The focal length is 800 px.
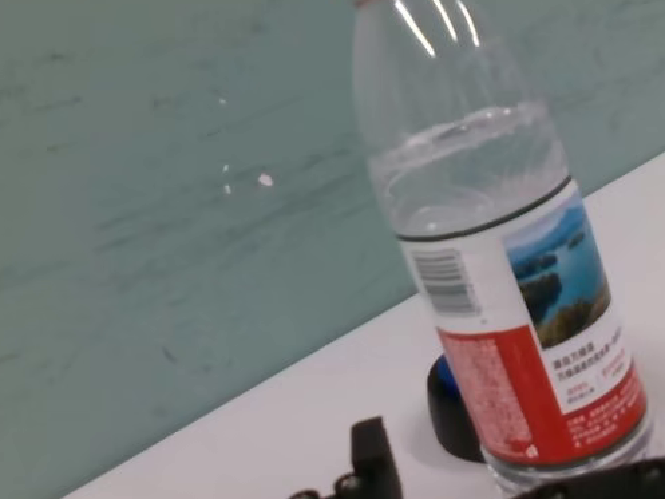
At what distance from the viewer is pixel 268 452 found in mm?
455

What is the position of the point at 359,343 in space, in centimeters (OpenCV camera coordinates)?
(1.8, 6.5, 55.3)

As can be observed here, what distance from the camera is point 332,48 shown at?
553mm

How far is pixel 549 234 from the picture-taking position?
0.257 meters

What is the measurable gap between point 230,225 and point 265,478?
0.579 feet

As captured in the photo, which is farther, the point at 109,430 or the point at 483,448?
the point at 109,430

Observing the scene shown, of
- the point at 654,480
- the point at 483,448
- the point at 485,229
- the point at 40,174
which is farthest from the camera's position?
the point at 40,174

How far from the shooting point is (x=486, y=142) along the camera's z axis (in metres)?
0.250

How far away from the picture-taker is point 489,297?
261mm

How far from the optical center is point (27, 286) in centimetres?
48.8

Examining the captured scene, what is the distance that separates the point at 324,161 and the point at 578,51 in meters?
0.238

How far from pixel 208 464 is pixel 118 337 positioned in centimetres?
10.3

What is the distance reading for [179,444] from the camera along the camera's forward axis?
51.1cm

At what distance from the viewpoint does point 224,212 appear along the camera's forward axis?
0.533m

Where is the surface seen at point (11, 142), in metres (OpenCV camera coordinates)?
(-0.186, -0.062, 0.476)

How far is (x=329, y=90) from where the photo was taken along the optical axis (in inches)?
21.85

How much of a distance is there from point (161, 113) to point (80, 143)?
0.171 feet

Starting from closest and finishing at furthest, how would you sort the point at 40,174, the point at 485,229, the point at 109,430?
the point at 485,229 → the point at 40,174 → the point at 109,430

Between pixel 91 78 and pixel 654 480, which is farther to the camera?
pixel 91 78

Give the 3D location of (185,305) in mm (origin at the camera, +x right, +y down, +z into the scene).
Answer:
(-96, 37, 528)

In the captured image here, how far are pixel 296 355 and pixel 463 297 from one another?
1.025 ft

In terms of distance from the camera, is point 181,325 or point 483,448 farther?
point 181,325

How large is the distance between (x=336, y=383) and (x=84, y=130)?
21.8cm
